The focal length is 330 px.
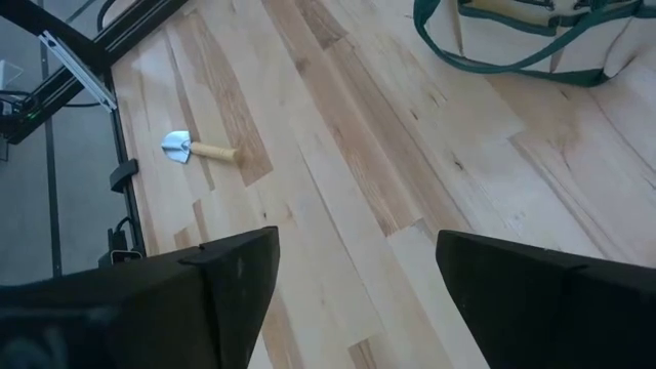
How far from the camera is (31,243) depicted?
196.8 cm

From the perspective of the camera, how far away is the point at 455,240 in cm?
10.0

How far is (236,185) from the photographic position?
446 millimetres

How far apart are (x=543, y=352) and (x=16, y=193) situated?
9.784 feet

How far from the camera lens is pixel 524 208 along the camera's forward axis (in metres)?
0.307

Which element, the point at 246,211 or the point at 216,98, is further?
the point at 216,98

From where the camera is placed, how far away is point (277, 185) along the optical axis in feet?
1.380

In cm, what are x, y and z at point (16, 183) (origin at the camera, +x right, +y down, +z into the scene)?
(-208.8, -1.5, 220.5)

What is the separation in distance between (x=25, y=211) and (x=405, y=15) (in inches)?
104.11

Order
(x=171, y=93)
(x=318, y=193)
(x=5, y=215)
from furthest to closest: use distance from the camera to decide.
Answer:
(x=5, y=215) > (x=171, y=93) > (x=318, y=193)

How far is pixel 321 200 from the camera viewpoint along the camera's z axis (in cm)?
39.1

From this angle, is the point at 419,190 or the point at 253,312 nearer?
the point at 253,312

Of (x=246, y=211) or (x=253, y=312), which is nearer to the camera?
(x=253, y=312)

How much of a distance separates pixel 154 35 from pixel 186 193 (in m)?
0.347

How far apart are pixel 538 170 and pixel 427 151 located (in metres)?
0.105

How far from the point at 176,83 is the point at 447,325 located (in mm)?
534

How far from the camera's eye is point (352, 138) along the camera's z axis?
15.63 inches

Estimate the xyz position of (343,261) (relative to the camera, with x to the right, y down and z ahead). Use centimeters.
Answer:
(1.6, 8.2, 36.1)

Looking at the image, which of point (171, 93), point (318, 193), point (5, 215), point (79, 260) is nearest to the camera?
point (318, 193)

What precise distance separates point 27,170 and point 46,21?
7.429 feet

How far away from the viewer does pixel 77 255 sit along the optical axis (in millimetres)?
1771

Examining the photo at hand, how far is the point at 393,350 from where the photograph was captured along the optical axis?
31.8 centimetres

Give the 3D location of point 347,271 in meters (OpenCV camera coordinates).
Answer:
(0.020, 0.091, 0.356)
